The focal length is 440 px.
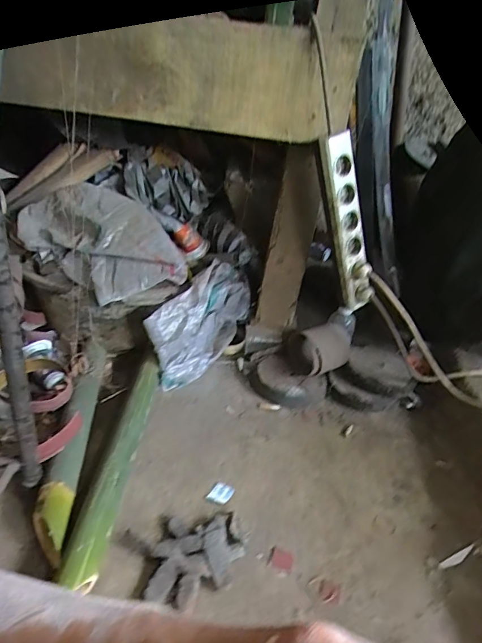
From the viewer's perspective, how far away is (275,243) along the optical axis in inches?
39.07

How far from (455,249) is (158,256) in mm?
621

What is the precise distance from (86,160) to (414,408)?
37.38 inches

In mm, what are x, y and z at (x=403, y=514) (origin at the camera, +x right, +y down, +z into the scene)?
(274, 325, 747)

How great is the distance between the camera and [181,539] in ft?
2.083

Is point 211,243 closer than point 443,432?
No

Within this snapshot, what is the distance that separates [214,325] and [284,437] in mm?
330

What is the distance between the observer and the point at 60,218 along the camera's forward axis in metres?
0.902

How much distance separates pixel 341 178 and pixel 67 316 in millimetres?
620

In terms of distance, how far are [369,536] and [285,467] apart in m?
0.174

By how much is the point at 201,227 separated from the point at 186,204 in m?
0.136

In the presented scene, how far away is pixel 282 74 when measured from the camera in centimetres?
84.3

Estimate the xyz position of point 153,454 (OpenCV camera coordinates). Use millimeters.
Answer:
(-152, 232, 770)

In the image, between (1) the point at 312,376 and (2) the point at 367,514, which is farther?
(1) the point at 312,376

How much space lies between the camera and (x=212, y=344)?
1.034 m

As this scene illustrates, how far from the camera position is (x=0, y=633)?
206mm

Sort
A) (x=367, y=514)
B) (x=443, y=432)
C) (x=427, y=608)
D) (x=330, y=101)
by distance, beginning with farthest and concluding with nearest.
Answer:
(x=443, y=432) → (x=330, y=101) → (x=367, y=514) → (x=427, y=608)

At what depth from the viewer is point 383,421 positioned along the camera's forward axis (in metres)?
0.942

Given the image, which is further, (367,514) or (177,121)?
(177,121)

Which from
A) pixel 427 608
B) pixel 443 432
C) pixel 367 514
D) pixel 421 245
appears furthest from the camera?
pixel 421 245

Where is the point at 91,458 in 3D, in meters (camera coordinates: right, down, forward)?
(-0.253, 0.233, 0.752)

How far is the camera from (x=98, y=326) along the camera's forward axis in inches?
37.43

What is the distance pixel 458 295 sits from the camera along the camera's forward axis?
944 millimetres
